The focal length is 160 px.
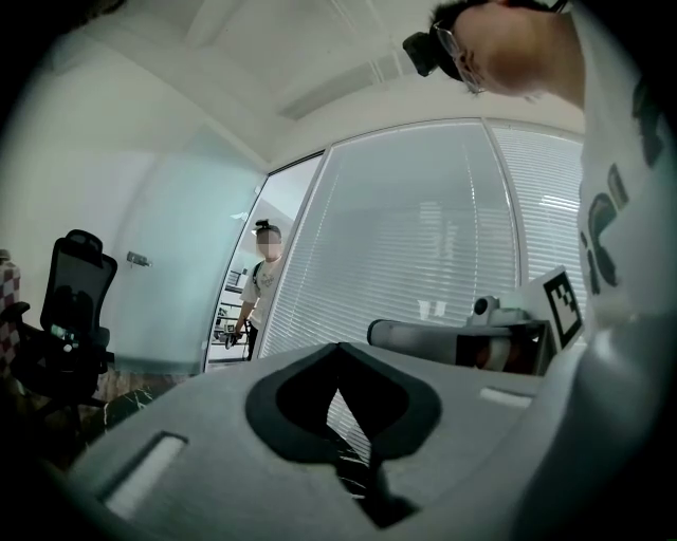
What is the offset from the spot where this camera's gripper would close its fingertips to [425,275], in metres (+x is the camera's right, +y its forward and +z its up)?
(0.327, 0.453, 0.024)

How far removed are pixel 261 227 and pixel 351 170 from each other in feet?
2.43

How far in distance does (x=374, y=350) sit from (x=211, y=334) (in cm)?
200.9

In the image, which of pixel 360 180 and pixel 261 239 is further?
pixel 261 239

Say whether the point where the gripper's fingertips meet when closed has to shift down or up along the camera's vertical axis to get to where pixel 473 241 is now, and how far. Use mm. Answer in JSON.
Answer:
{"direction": "up", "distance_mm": 153}

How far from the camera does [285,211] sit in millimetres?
2288

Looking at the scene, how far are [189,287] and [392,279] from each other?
5.737ft

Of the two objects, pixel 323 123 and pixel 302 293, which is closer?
pixel 302 293

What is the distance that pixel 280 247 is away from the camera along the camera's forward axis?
1166 mm

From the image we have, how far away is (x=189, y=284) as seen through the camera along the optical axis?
1200 millimetres

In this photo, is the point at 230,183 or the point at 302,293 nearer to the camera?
the point at 302,293

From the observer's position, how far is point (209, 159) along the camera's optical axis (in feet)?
3.84

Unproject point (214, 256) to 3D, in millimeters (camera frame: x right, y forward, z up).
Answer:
(-1270, 1399, 117)

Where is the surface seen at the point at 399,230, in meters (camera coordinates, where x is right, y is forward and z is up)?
(0.273, 0.672, 0.163)

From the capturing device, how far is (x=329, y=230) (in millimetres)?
884

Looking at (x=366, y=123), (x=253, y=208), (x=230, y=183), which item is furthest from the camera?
(x=253, y=208)

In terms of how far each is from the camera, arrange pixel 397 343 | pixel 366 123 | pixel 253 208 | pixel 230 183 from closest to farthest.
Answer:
pixel 397 343 → pixel 366 123 → pixel 230 183 → pixel 253 208

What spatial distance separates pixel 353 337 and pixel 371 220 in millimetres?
553

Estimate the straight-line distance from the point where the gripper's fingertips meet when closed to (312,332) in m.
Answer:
0.69

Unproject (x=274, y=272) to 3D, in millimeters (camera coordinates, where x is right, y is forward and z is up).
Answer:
(-459, 1110, -33)

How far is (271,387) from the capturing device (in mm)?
54

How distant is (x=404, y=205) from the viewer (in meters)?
0.69

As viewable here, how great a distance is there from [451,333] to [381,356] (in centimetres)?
4.5

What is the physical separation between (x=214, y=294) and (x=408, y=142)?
2.14 m

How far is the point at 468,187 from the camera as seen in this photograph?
21.60 inches

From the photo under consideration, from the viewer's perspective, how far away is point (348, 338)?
63.8 centimetres

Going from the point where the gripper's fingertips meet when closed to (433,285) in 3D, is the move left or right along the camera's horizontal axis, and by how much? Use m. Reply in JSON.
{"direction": "right", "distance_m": 0.345}
